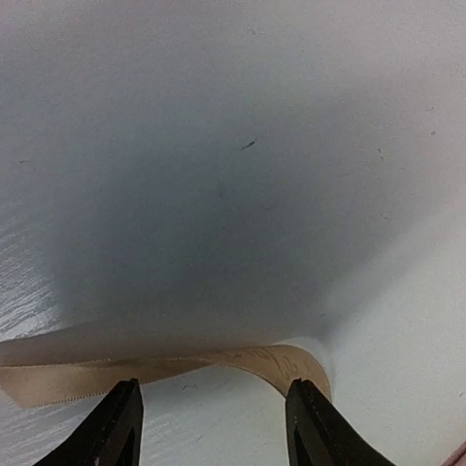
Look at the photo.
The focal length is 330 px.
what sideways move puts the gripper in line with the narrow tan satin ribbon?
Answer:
Left 65 millimetres.
